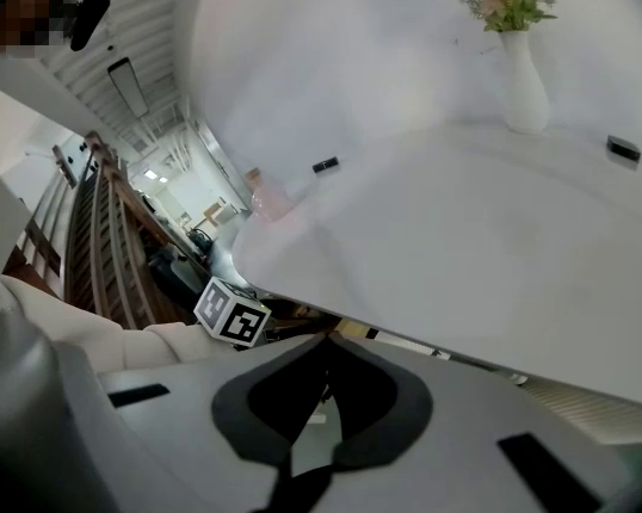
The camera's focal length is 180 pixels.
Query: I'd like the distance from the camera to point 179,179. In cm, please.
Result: 327 cm
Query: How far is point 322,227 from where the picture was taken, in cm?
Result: 26 cm
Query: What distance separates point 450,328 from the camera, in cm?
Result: 10 cm
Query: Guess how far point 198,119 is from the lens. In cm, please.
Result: 181 cm
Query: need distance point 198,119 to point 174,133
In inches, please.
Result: 61 in
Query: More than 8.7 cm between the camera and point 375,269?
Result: Yes
